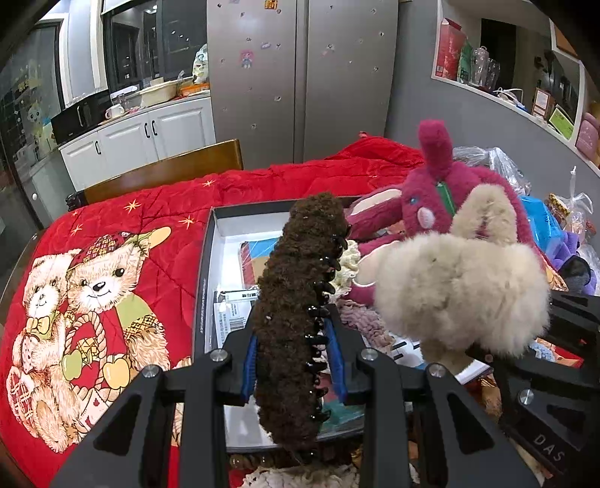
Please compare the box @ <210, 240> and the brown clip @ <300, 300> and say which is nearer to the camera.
brown clip
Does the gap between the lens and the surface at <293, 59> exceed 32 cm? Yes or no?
Yes
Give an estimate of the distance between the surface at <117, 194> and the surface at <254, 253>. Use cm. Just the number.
42.0
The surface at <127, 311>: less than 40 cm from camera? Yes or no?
Yes
